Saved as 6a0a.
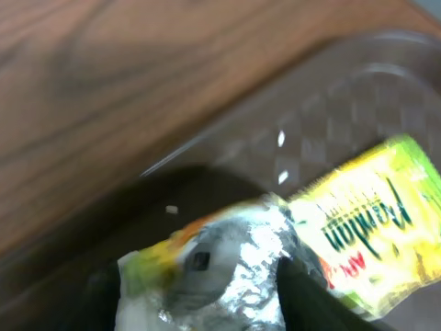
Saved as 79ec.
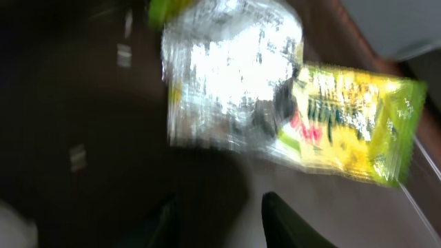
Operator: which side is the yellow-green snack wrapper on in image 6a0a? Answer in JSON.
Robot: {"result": "right"}
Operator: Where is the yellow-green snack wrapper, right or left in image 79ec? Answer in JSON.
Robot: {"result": "right"}
